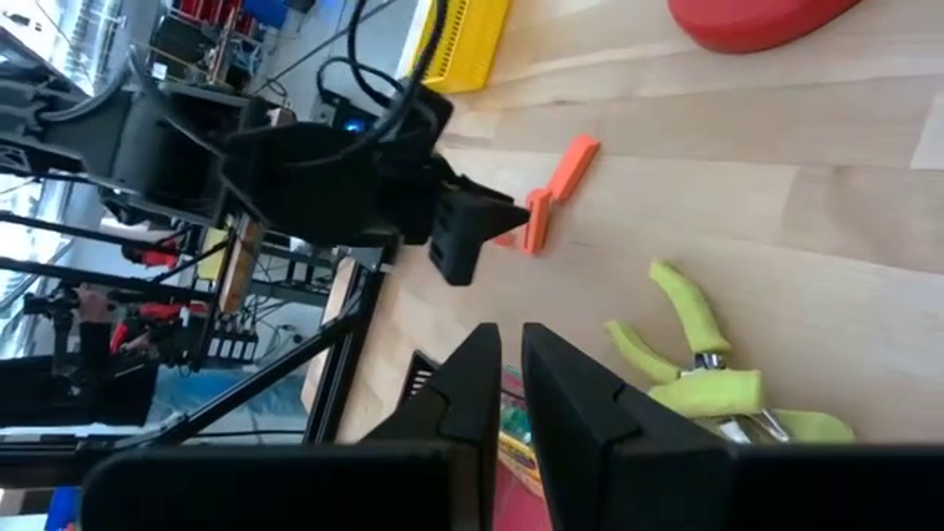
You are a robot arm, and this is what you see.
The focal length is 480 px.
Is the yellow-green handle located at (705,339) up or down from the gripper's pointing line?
Down.
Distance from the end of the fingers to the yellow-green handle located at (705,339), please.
201 millimeters.
